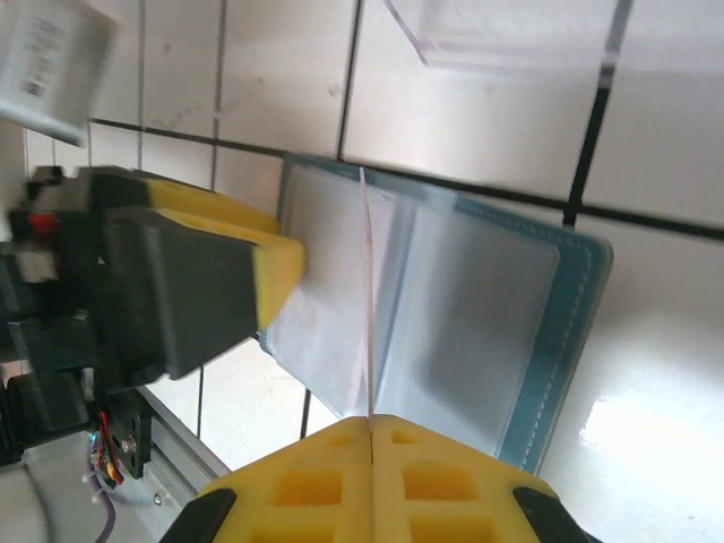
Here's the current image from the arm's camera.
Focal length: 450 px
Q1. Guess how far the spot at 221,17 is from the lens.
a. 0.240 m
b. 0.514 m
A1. a.

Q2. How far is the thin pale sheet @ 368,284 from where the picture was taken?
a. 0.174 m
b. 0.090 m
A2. a.

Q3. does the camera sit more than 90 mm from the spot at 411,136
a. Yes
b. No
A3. a.

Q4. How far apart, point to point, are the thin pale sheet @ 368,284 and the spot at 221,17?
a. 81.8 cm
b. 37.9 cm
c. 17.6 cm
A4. c.

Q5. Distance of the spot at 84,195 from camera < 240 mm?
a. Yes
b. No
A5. a.

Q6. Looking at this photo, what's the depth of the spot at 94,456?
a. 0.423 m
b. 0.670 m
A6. a.

